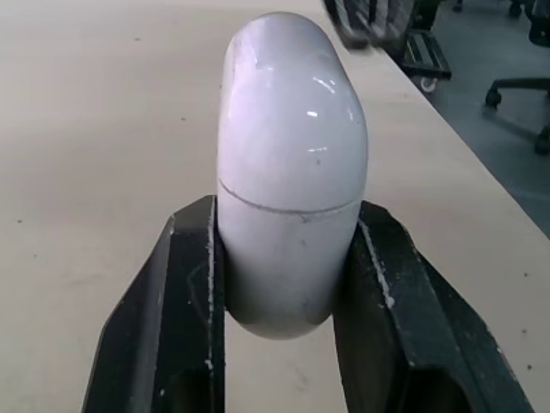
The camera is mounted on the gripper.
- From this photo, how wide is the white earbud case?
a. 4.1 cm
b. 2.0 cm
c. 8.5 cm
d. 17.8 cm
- b
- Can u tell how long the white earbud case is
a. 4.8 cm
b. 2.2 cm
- a
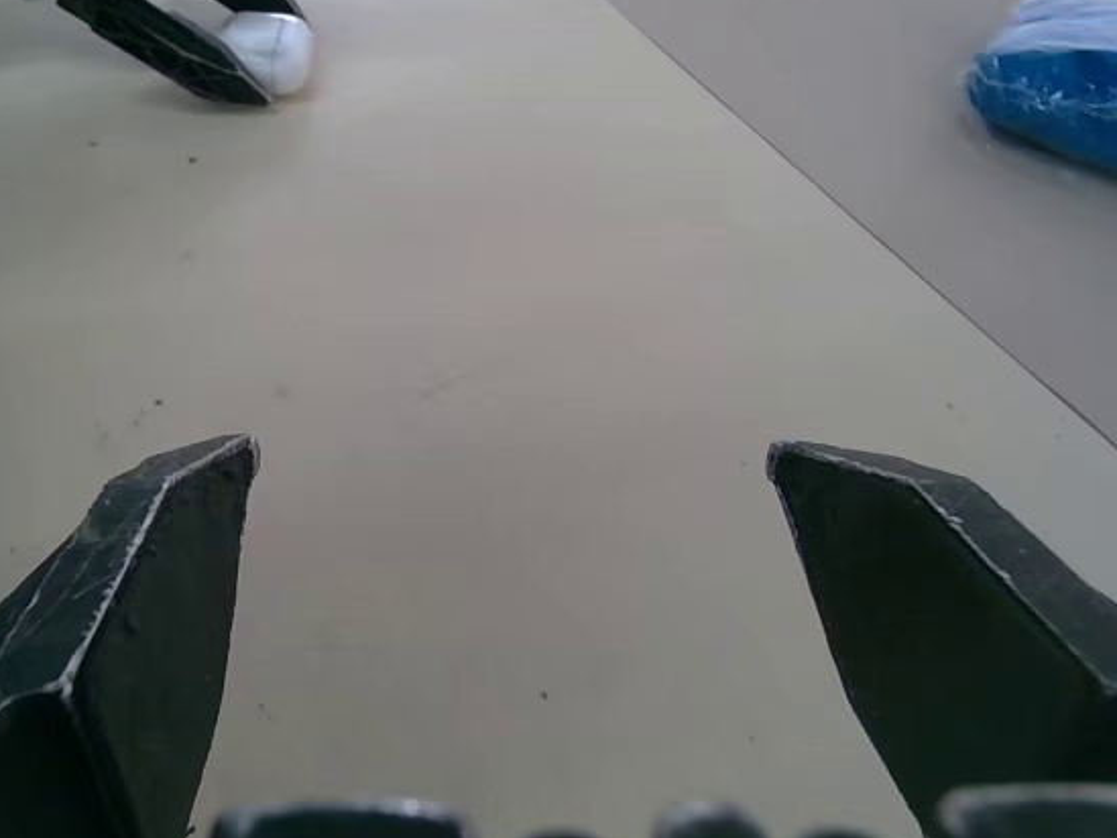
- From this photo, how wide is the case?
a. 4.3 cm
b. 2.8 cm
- a
